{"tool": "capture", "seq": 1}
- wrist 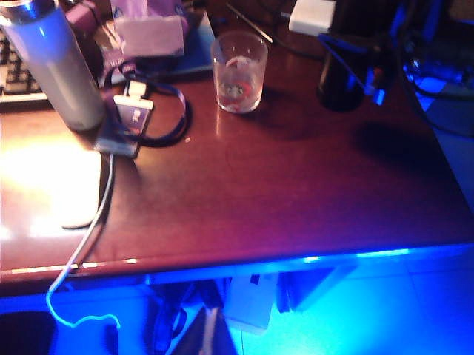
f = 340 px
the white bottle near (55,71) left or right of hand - left
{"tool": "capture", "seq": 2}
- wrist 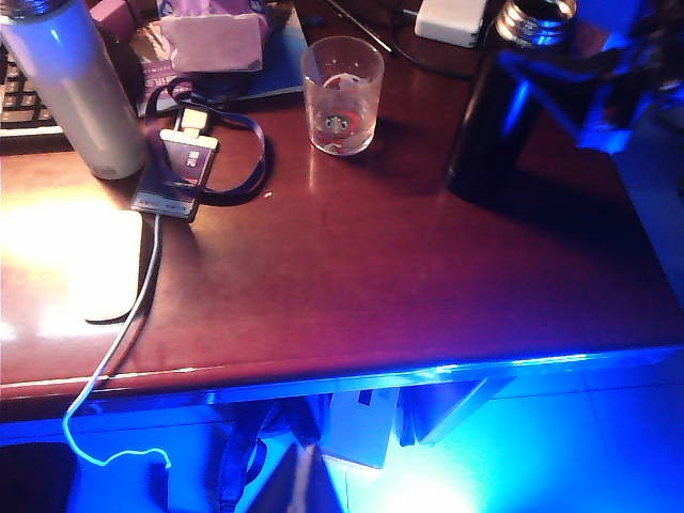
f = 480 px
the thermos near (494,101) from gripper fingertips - 36.9 centimetres
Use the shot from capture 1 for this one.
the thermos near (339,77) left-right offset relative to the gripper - right by 12.3 centimetres
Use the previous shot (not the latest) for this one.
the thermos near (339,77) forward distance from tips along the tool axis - 35.7 centimetres
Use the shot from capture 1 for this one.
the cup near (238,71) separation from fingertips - 40.3 centimetres
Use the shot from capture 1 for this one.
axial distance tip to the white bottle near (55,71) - 34.8 centimetres
